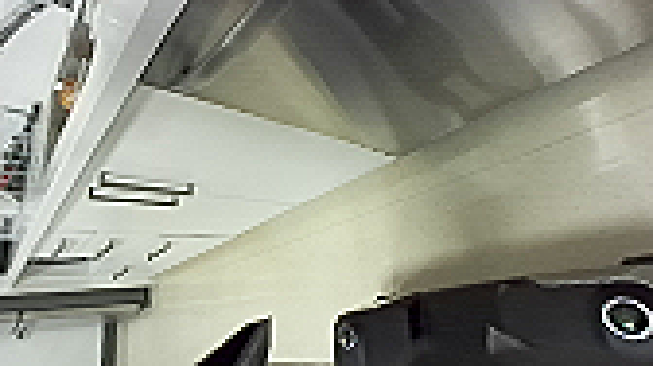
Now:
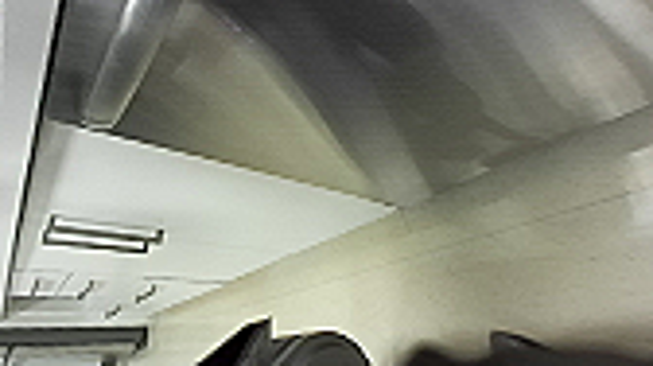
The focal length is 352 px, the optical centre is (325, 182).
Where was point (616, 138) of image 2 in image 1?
[570, 91]
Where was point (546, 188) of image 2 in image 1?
[516, 134]
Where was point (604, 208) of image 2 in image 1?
[559, 147]
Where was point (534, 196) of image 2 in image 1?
[506, 141]
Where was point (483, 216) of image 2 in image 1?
[466, 159]
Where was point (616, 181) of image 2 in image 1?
[569, 125]
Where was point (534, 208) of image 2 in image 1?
[506, 150]
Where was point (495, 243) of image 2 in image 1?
[475, 181]
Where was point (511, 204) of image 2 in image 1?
[488, 148]
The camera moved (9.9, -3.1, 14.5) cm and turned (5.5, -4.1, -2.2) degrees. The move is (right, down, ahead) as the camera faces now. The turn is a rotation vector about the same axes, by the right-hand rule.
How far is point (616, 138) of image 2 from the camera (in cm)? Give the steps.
Match in image 1: (570, 91)
Lens distortion: small
With the camera's turn undone = (570, 91) rotated by (-5.5, 4.1, 2.2) degrees = (607, 133)
Shift in x = 607 - 616 = -9 px, too small to triangulate
Depth ≈ 65.5 cm
